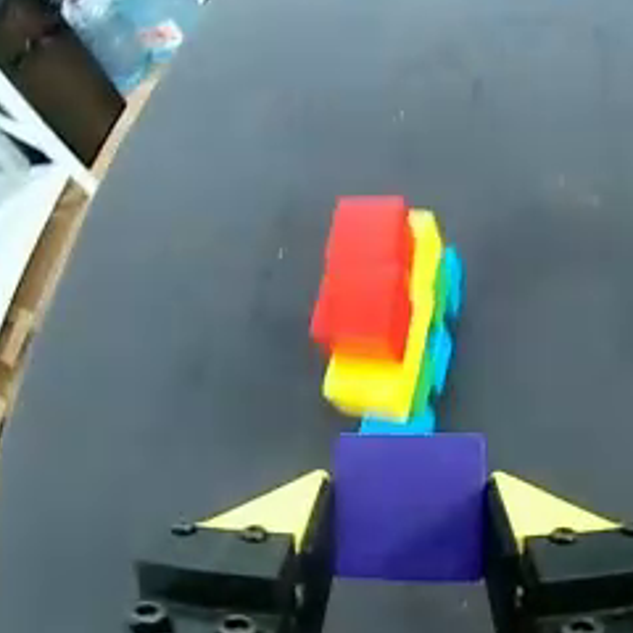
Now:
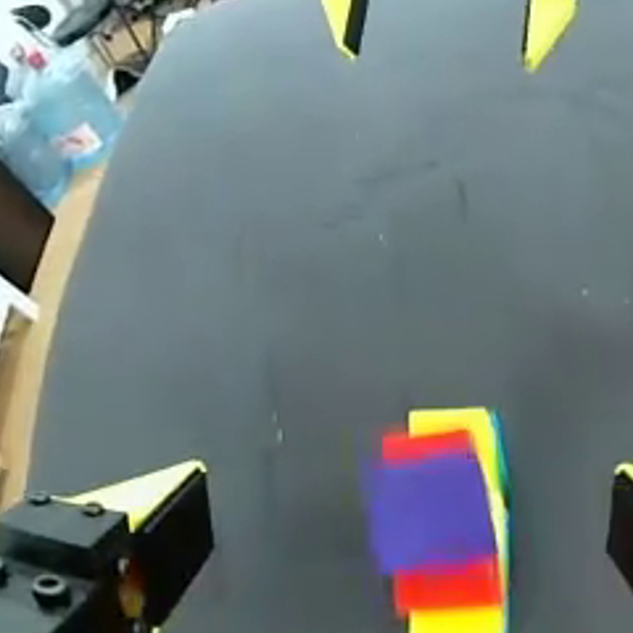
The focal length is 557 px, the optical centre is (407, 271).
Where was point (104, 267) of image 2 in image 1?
[165, 115]
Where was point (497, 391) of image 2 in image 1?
[465, 236]
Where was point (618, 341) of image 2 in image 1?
[581, 224]
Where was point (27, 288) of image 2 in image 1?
[89, 164]
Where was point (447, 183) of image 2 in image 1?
[467, 80]
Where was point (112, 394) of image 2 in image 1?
[149, 213]
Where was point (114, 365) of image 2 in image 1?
[156, 191]
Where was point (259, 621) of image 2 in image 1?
[221, 406]
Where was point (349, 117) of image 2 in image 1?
[399, 20]
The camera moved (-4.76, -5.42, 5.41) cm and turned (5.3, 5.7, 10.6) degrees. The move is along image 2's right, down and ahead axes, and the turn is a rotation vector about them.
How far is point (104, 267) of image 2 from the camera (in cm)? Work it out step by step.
Same point in image 1: (165, 115)
Lens distortion: too large to triangulate
Depth by eye: about 42.1 cm
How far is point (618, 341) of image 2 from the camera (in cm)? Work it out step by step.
Same point in image 1: (581, 224)
Lens distortion: too large to triangulate
Depth by eye: about 29.6 cm
